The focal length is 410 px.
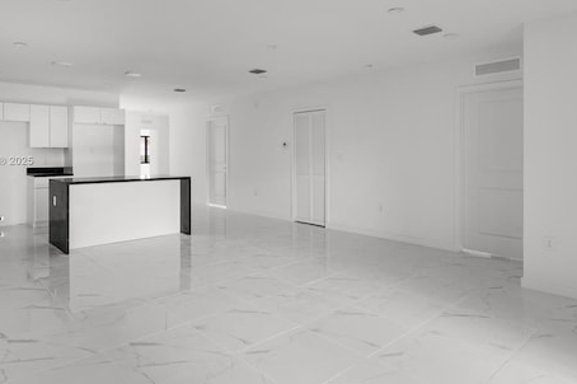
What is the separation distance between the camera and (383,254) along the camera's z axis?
546 centimetres

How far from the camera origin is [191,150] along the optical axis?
34.4 feet

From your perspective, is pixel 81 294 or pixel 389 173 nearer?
pixel 81 294

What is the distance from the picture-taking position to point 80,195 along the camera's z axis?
5.56 metres

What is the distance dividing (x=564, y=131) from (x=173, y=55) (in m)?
4.48

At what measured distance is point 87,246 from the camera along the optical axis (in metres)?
5.67

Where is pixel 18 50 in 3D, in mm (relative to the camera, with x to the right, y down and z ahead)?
(-3356, -1762, 4867)

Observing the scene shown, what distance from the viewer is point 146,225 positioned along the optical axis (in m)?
6.30

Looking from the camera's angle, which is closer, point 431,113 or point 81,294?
point 81,294

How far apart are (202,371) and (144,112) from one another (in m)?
9.97

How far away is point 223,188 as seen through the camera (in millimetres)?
9785

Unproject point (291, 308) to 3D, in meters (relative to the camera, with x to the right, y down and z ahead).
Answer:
(0.02, 0.97, 3.55)

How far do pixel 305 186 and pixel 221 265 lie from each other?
330cm

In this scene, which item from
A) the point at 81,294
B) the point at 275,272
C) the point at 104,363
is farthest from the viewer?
the point at 275,272

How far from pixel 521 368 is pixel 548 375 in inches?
5.4

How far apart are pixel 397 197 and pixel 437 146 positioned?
100cm

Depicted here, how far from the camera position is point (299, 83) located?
7.36 meters

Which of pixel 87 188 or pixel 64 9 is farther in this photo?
pixel 87 188

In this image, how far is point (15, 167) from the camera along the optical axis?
7261mm

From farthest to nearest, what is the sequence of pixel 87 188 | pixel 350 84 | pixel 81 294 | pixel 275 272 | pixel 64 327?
pixel 350 84, pixel 87 188, pixel 275 272, pixel 81 294, pixel 64 327

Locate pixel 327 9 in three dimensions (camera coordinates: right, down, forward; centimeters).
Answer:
(35, -166, 361)

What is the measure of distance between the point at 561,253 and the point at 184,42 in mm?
4477

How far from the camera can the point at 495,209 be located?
5.34 m
